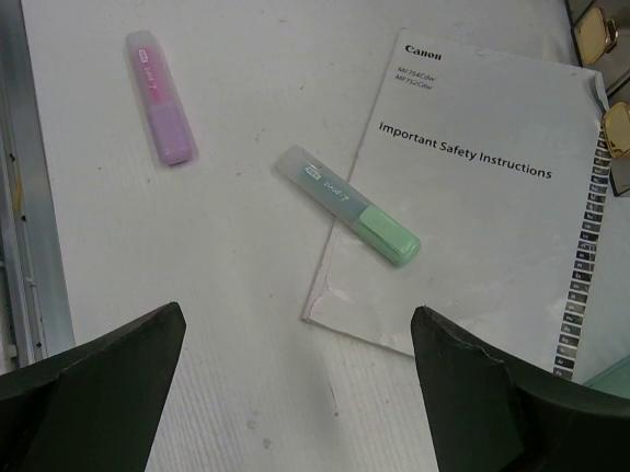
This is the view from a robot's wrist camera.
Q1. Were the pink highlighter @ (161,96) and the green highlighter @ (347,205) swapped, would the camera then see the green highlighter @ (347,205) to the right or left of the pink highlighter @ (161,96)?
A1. Left.

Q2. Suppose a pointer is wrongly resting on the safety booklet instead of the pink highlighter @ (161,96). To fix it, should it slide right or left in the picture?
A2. Left.

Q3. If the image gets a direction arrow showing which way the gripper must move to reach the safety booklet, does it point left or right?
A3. Right.

